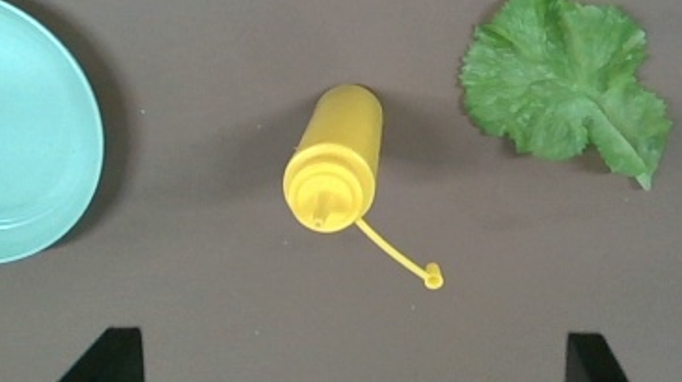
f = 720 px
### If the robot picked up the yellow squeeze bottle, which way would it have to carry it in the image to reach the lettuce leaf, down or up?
up

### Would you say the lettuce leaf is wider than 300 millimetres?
no

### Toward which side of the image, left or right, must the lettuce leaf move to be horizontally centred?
left

